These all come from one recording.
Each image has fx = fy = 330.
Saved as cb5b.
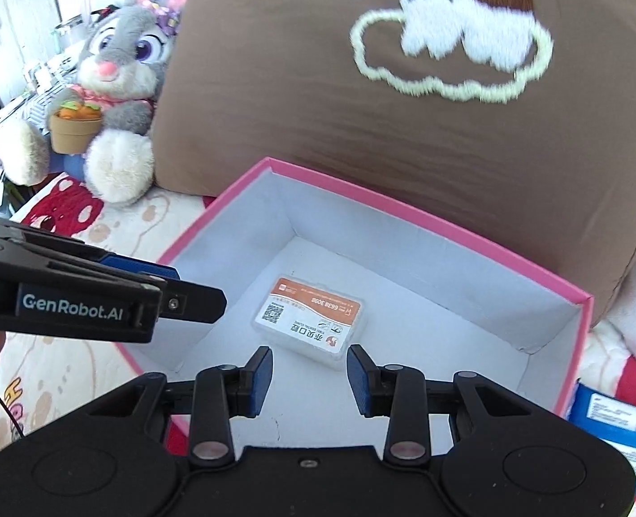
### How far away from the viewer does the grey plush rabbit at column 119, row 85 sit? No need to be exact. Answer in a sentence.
The grey plush rabbit at column 119, row 85 sits about 406 mm away.

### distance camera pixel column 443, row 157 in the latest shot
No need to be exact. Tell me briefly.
Estimated at 224 mm.

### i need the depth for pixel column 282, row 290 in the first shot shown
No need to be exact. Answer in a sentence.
The depth is 295 mm.

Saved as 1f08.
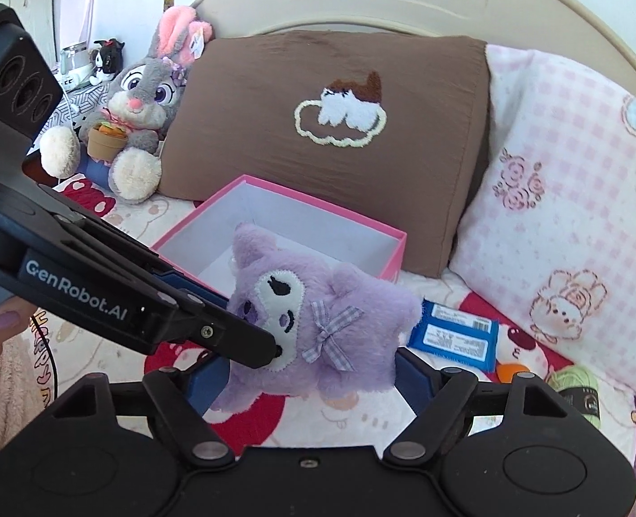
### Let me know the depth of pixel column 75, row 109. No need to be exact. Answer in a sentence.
The depth is 971 mm.

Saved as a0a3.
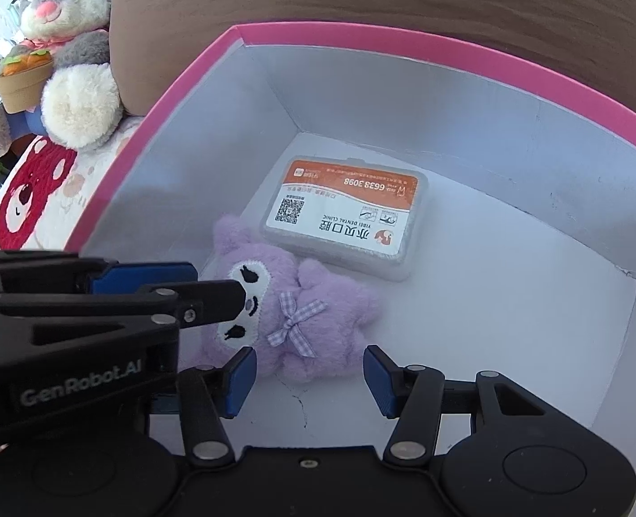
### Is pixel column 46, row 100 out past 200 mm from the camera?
yes

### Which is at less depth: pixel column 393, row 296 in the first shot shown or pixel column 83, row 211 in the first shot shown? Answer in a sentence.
Pretty sure it's pixel column 393, row 296 in the first shot shown.

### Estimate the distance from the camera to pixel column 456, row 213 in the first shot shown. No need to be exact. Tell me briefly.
Estimated at 239 mm.

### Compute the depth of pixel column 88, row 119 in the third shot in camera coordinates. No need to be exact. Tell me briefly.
Approximately 316 mm.

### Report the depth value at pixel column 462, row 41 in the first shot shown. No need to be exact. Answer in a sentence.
Its depth is about 174 mm.

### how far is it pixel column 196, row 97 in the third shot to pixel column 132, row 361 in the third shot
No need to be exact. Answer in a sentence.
I'd say 159 mm.

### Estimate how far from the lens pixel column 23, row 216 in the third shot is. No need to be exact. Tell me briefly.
About 375 mm.

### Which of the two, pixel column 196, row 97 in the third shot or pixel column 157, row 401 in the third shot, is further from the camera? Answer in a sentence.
Pixel column 196, row 97 in the third shot, it's more distant.

